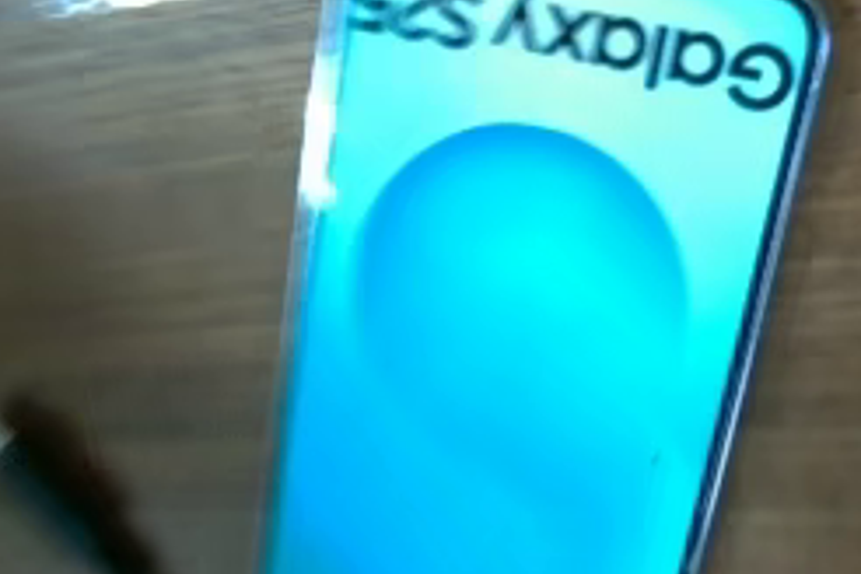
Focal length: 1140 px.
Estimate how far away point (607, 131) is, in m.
0.154
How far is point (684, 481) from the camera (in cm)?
16.2
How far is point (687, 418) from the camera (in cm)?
16.0
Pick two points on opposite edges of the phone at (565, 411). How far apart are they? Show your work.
True size ≈ 6.9 cm
Edge pixels: (283, 357), (730, 443)
Size in the image = √((730 - 283)² + (443 - 357)²) = 455 px
